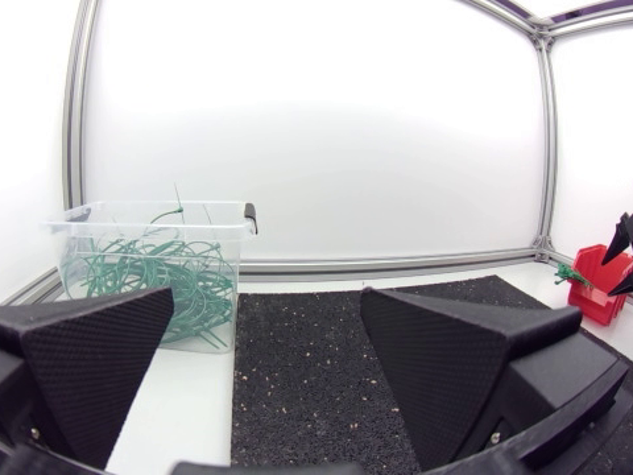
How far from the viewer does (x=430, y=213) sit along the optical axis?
27.99 inches

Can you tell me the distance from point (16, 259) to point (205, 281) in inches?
14.26

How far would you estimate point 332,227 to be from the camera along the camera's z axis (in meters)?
0.660

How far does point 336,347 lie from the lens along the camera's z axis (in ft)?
1.237

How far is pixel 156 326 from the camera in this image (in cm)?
8.4

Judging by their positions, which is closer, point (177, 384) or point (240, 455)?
point (240, 455)

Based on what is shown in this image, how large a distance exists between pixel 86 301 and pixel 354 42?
0.684 meters

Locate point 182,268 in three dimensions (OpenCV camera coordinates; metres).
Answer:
(-0.146, 0.036, 0.306)

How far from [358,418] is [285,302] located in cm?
26.4

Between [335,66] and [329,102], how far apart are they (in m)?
0.083

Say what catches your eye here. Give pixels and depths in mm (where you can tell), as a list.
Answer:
- red box (595, 269)
- bin (153, 257): 294 mm

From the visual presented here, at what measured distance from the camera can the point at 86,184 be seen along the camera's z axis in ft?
1.656

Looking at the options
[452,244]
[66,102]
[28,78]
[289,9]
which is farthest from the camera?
[452,244]

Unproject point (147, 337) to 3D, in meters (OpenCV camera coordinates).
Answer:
(-0.051, 0.032, 0.078)

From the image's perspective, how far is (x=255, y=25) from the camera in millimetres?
501

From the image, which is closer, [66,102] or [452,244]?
[66,102]

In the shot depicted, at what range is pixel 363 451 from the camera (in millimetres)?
214

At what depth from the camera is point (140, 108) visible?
49.9cm
